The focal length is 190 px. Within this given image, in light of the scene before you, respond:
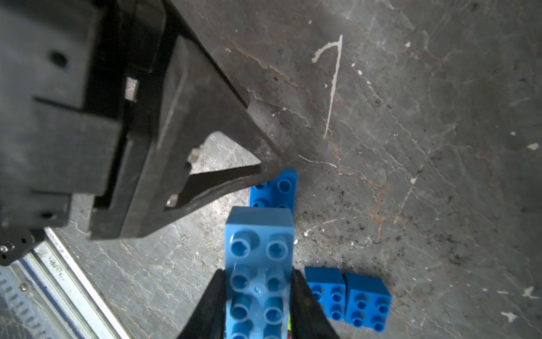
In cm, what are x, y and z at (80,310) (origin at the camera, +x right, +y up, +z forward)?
(-21.9, -15.8, 22.8)

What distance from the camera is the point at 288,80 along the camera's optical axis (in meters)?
0.149

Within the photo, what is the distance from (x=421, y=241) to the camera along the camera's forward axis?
0.158 meters

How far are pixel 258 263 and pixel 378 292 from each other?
4.98 inches

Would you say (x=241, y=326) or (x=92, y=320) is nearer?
(x=241, y=326)

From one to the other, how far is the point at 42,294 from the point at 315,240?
33.0 centimetres

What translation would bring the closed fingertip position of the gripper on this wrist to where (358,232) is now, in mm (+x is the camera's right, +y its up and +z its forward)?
(83, 0, 69)

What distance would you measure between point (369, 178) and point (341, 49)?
0.095 metres

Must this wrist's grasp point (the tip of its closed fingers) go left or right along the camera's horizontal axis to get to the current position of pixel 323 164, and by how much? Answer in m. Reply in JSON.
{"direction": "right", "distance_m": 0.050}

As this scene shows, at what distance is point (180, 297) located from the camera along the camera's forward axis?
8.01 inches

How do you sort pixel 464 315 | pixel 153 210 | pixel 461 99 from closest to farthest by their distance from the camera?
pixel 153 210 → pixel 461 99 → pixel 464 315

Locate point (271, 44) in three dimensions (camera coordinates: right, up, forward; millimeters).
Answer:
(8, 90, 146)

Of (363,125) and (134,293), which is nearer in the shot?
(363,125)

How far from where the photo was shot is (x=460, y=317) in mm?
165

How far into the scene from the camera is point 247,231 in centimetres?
8.6

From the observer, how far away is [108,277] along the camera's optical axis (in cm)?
21.2

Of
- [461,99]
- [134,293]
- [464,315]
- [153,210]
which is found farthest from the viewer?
[134,293]

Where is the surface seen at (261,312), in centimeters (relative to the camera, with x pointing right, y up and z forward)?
(0.0, -6.5, 9.2)

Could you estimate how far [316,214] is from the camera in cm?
16.6

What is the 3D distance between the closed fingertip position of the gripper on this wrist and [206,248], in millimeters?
110

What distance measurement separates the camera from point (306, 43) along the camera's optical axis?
143mm

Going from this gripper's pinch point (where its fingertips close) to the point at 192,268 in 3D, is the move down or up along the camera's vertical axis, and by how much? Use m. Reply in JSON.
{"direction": "down", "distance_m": 0.043}

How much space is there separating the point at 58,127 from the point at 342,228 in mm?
178

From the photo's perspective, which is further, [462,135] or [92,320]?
[92,320]

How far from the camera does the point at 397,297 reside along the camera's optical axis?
0.170 meters

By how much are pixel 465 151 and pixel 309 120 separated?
11.7cm

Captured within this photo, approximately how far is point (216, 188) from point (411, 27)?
0.167 metres
